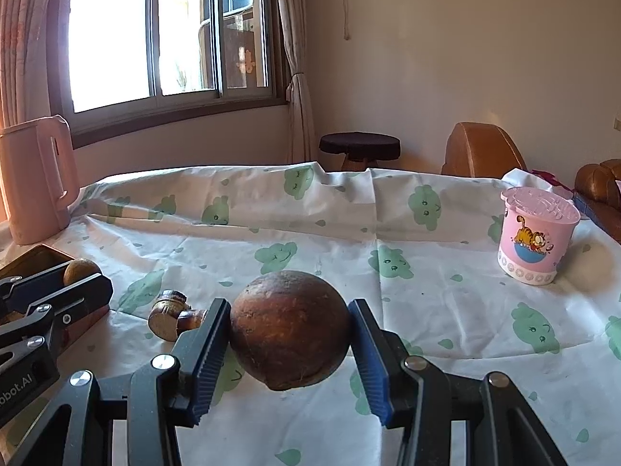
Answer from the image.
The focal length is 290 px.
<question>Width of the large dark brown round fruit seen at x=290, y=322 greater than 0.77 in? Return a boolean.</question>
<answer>true</answer>
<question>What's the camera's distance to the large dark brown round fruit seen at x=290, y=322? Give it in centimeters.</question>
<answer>Somewhere near 9.4 cm.</answer>
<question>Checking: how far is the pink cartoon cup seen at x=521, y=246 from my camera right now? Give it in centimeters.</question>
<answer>It's 23.5 cm away.</answer>
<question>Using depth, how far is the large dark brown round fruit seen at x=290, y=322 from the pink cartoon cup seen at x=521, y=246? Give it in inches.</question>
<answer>About 11.1 in.</answer>
